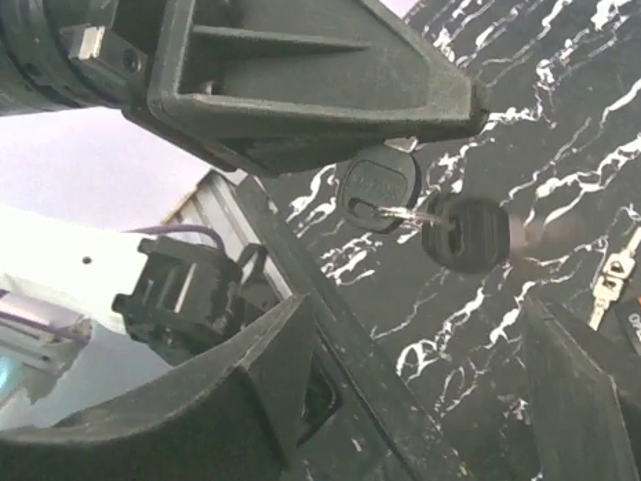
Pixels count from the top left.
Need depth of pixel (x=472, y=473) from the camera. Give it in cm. about 37.5 cm
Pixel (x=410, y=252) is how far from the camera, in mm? about 508 mm
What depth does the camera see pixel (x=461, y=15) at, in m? about 0.640 m
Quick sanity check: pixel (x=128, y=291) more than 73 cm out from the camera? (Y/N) N
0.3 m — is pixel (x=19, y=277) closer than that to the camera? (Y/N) N
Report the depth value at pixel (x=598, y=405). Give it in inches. about 3.0 in
